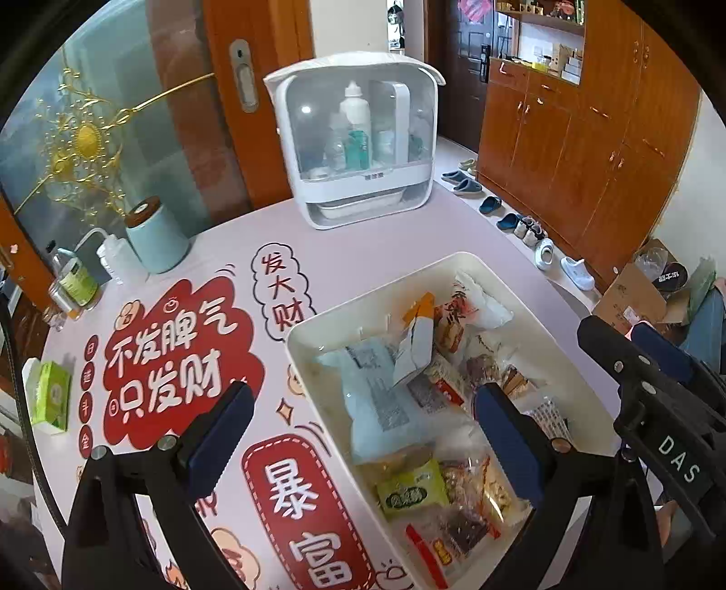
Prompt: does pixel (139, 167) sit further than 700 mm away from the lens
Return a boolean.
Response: False

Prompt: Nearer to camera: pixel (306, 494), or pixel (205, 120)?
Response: pixel (306, 494)

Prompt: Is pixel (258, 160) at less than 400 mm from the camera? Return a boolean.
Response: False

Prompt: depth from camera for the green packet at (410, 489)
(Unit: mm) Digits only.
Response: 221

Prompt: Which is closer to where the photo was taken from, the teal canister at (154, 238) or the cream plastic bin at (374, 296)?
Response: cream plastic bin

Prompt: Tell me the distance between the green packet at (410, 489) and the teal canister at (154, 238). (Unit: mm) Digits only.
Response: 564

